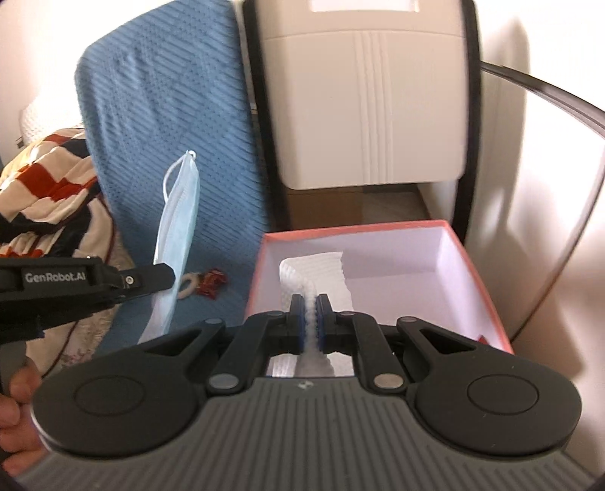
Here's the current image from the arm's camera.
farther target (pixel (252,21), pixel (510,318))	pixel (510,318)
distance from camera to pixel (160,116) (inches)	15
pixel (414,306) distance from viewpoint (inches)	17
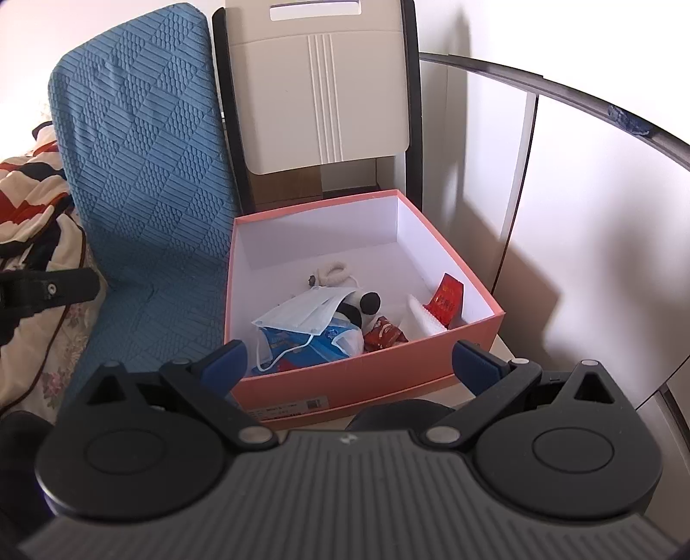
farther target (pixel (141,82), pixel (564,392))	pixel (141,82)
distance from camera to pixel (230,126) (inches)	18
pixel (591,261) distance from viewpoint (inches)	12
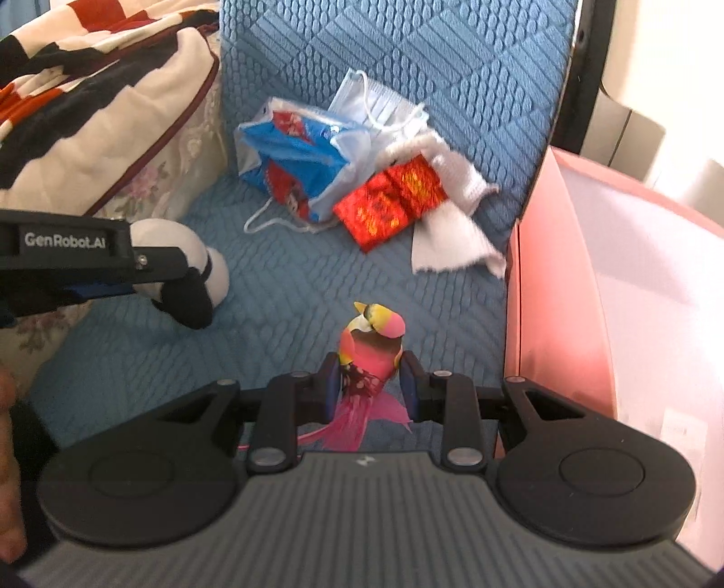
farther target (pixel (508,232), pixel (287,337))	pixel (508,232)
distance from camera to pixel (602,158) (inches)	38
pixel (238,111) distance from viewpoint (inches)	13
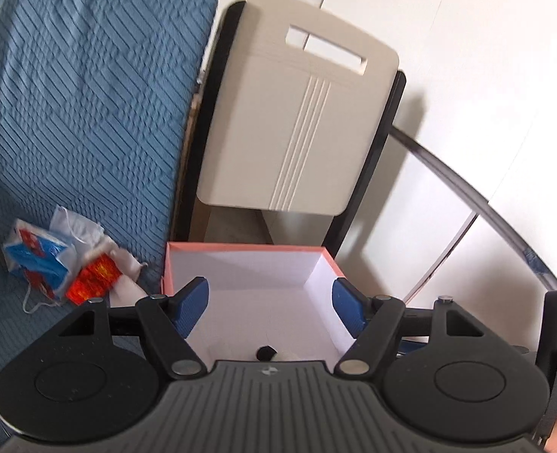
farther target (pixel (119,406), pixel (436,46))	pixel (436,46)
distance from camera to pixel (85,236) (inches)	15
pixel (379,163) distance from viewpoint (inches)	26
